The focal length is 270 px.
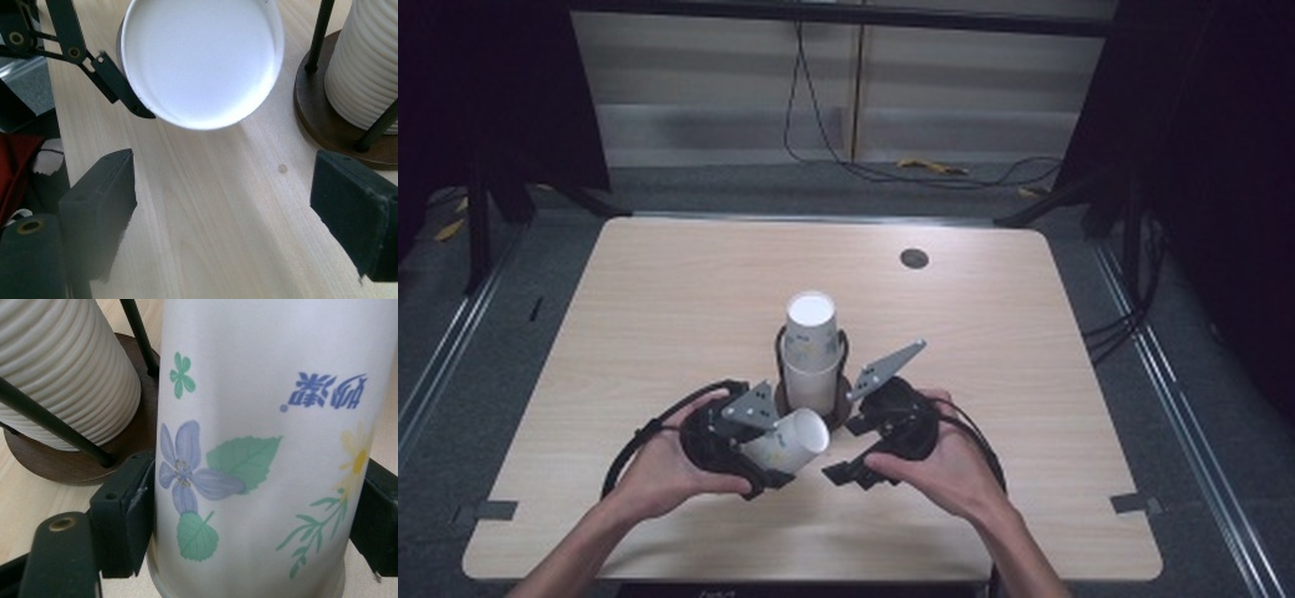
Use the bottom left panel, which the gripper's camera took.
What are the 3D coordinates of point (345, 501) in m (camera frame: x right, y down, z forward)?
(0.030, 0.011, 0.054)

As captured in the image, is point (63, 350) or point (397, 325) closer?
point (397, 325)

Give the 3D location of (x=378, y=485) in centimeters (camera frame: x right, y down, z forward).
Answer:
(4.5, 0.9, 6.4)

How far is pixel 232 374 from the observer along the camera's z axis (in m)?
0.045

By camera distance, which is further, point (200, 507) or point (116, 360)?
point (116, 360)

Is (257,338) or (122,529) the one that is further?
(122,529)

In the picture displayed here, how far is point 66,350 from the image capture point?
0.350 ft

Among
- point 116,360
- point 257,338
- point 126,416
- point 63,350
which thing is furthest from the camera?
point 126,416

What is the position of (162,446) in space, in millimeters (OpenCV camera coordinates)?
(-8, 0, 61)

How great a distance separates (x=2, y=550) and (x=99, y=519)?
0.448ft

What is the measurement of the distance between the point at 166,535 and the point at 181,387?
0.036m

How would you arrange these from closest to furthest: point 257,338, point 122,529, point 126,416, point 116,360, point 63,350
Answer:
1. point 257,338
2. point 122,529
3. point 63,350
4. point 116,360
5. point 126,416

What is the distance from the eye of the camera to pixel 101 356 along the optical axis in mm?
126

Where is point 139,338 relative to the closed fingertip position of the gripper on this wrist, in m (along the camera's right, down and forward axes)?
(-0.050, -0.067, 0.035)

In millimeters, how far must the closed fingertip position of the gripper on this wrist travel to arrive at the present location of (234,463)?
64

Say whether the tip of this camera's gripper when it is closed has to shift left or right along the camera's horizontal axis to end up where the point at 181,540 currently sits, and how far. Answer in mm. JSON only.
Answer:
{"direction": "left", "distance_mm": 22}

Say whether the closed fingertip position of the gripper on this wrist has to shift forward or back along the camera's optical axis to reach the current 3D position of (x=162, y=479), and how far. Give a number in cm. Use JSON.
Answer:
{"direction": "back", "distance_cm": 4.9}

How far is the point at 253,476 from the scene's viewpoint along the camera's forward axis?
49mm

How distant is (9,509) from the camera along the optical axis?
167 mm

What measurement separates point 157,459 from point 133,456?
0.023 metres

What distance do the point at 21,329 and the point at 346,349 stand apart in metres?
0.095

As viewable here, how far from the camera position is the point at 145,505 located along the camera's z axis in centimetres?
7.2

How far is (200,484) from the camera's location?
54mm

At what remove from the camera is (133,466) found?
3.11 inches

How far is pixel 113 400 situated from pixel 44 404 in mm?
35

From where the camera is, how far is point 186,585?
64mm

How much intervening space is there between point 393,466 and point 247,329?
0.526 feet
